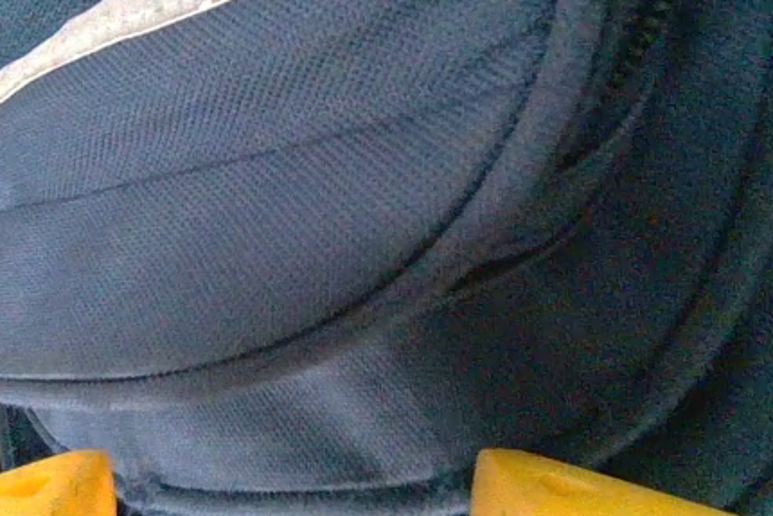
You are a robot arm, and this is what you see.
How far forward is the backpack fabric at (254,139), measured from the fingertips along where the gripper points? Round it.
1 inch forward.
